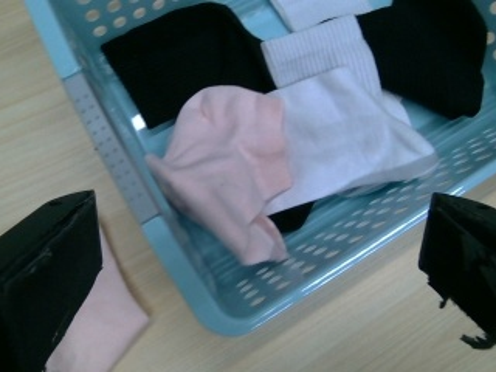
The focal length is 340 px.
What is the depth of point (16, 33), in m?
0.247
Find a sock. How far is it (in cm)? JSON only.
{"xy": [191, 50], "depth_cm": 24.7}
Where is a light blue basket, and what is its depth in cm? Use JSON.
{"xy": [237, 295], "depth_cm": 19.0}
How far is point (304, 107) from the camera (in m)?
0.229
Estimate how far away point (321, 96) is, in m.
0.226
